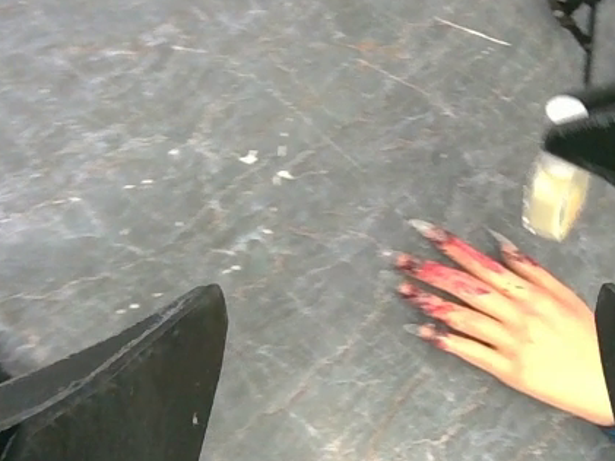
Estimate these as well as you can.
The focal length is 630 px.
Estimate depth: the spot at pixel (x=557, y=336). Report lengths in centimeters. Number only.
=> 39.0
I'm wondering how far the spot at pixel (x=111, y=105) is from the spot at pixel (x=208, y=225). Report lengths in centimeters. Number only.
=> 9.7
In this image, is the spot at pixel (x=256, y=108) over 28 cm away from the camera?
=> yes
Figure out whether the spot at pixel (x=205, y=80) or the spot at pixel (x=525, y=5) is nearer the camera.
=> spot at pixel (x=205, y=80)
